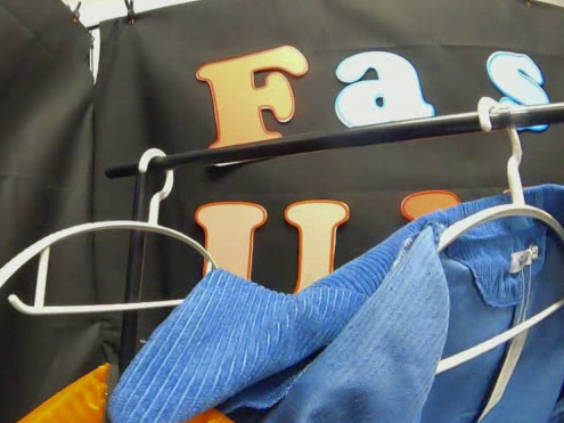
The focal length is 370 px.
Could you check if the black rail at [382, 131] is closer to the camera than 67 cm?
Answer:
yes
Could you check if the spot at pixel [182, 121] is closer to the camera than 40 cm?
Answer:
no
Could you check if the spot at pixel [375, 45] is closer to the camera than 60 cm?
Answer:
no
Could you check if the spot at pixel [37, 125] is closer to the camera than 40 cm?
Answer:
no
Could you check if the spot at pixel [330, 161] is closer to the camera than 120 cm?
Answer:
yes
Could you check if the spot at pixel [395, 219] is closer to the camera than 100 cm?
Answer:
yes
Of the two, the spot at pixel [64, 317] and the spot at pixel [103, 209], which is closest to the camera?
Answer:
Should be the spot at pixel [64, 317].
